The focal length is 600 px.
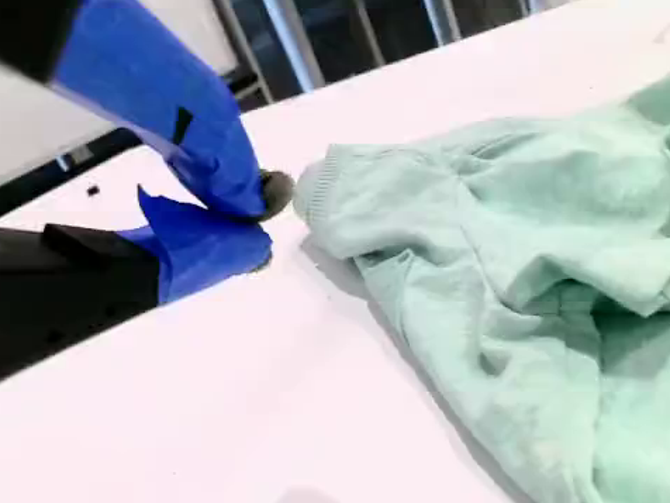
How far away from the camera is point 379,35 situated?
2.105m

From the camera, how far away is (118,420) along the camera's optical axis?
20.6cm

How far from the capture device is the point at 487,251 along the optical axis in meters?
0.170

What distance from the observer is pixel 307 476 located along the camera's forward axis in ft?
0.464

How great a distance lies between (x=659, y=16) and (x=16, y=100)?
2.450 ft

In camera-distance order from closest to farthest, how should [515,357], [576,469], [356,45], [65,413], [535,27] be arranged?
[576,469] < [515,357] < [65,413] < [535,27] < [356,45]

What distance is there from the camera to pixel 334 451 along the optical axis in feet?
0.479

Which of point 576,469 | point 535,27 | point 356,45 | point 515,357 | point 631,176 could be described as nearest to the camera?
point 576,469

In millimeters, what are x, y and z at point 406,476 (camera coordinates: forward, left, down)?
(130, -15, 52)

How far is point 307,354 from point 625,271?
9.9cm

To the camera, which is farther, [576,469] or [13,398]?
[13,398]

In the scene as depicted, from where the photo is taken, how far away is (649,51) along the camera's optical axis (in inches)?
13.76

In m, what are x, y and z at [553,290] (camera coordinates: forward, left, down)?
(0.143, -0.051, 0.010)

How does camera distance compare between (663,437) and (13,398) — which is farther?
(13,398)

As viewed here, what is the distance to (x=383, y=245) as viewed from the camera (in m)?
0.204

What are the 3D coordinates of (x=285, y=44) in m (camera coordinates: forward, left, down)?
(2.137, 0.177, -0.807)

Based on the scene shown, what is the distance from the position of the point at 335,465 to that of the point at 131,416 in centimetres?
9.3

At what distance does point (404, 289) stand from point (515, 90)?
0.266 meters

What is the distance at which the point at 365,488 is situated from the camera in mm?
131

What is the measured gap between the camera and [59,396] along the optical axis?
245 millimetres

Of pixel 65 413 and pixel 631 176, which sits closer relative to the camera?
pixel 631 176

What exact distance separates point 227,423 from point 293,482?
4.0 centimetres

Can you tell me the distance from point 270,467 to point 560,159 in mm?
133
